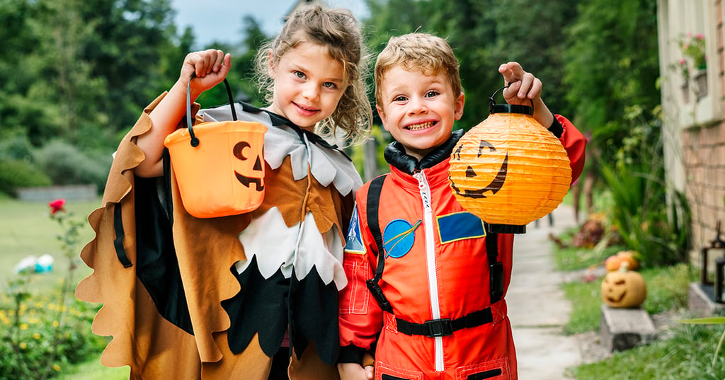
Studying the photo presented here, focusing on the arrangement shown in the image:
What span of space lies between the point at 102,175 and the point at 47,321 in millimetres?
19764

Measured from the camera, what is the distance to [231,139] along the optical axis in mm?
1646

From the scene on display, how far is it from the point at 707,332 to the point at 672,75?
3850 millimetres

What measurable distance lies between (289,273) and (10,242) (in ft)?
34.7

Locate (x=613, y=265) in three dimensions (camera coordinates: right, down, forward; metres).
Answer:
(2.27, 0.69, 5.52)

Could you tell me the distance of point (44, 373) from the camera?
3.89 m

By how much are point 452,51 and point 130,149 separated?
1053 mm

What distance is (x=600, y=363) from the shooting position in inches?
160

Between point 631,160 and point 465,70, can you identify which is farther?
point 465,70

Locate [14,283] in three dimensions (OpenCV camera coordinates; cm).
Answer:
(-237, 64, 415)

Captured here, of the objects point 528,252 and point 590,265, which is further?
point 528,252

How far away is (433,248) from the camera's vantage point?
1.84 metres

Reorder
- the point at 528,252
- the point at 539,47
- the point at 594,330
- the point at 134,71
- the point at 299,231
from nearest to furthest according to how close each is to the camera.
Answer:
1. the point at 299,231
2. the point at 594,330
3. the point at 528,252
4. the point at 539,47
5. the point at 134,71

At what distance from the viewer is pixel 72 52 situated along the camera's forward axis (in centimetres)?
2606

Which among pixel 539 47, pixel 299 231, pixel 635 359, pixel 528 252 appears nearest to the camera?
pixel 299 231

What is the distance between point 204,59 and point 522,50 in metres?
19.1

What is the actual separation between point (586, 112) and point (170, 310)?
909cm

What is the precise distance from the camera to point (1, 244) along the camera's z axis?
10.4m

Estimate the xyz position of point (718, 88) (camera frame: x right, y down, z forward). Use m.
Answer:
(2.80, -0.80, 4.80)

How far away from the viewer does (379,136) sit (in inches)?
399

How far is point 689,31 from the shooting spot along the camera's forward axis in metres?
5.70

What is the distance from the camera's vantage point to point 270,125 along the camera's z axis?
6.65ft

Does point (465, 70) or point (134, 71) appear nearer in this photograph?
point (465, 70)
